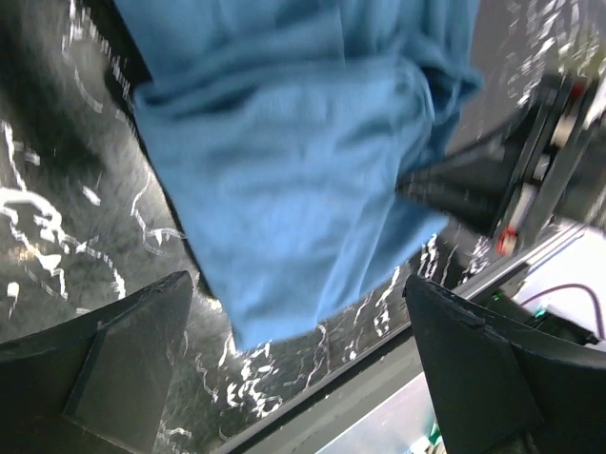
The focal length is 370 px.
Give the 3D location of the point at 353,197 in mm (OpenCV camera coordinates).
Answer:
(34, -20, 255)

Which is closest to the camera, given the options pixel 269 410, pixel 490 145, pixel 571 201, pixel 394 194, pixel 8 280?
pixel 8 280

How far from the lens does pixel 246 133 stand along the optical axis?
0.186 meters

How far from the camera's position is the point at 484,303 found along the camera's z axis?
54.3 cm

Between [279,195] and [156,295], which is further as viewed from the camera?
[279,195]

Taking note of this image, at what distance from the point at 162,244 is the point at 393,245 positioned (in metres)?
0.178

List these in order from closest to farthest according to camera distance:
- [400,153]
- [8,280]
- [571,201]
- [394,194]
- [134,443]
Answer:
[134,443] < [8,280] < [571,201] < [400,153] < [394,194]

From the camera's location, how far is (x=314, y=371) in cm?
38.5

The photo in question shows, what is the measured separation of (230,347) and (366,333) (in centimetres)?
17.5

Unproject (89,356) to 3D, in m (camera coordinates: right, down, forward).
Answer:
(-0.046, 0.028, 0.079)

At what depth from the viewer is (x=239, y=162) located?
0.627 feet

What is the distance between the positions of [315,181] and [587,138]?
147mm

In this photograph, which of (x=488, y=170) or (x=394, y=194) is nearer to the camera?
(x=488, y=170)

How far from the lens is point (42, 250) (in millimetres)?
176

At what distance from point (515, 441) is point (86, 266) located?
197 millimetres

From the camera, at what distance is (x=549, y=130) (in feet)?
0.655

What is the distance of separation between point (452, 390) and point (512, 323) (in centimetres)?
2.6

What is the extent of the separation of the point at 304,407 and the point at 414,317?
0.328 m

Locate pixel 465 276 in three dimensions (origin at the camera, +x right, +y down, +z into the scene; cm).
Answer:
(21.3, 6.5, 48.4)

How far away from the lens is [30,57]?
140 millimetres

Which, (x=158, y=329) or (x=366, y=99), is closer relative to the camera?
(x=158, y=329)

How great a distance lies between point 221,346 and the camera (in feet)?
0.929

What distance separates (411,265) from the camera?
0.384 meters
